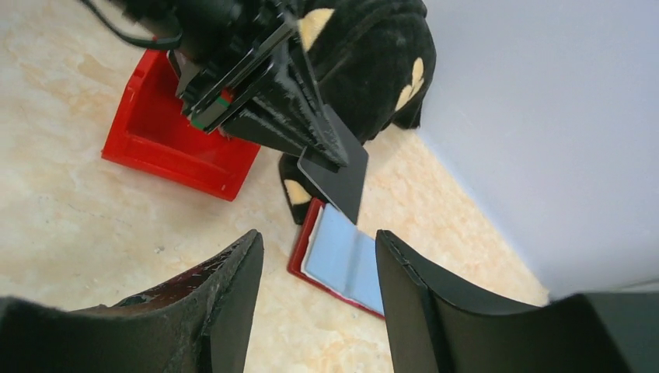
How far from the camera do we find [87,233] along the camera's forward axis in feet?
0.892

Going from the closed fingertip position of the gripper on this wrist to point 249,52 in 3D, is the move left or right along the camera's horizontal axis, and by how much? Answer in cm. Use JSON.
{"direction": "left", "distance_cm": 3.4}

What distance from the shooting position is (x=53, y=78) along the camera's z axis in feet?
1.022

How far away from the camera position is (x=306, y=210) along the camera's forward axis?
0.414m

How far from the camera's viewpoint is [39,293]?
0.778 ft

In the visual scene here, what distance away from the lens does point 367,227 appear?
0.478 m

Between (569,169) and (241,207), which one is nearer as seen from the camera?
(241,207)

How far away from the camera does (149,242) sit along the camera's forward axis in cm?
29.7

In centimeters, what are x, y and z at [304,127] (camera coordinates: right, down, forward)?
(-1.5, -3.5, 19.1)

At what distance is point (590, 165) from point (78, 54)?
78.7 centimetres

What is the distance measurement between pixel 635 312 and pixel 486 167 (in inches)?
28.83

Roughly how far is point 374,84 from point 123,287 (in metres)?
0.333

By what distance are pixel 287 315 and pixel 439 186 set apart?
43.3 cm

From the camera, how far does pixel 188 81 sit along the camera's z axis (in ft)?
0.593

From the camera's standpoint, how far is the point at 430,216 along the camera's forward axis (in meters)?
0.592

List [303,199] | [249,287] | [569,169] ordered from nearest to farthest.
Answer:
[249,287] → [303,199] → [569,169]

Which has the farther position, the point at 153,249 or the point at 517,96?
the point at 517,96

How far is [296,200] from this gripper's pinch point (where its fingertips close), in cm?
26.3

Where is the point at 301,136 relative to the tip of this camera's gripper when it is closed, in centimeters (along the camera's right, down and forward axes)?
(-1.2, -5.1, 4.8)

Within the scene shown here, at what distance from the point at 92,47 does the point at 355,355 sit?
43.5 centimetres

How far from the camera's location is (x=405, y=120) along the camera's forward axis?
2.177ft

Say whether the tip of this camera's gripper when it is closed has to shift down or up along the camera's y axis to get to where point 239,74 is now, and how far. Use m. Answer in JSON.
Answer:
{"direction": "up", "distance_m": 0.076}

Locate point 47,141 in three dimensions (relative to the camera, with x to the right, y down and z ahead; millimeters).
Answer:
(-242, -40, 285)

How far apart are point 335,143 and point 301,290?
8.23 inches

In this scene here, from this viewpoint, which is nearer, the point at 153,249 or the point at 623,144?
the point at 153,249

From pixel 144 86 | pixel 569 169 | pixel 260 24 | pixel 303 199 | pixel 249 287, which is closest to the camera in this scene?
pixel 249 287

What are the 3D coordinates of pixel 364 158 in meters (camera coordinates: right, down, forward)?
(0.027, -0.023, 0.258)
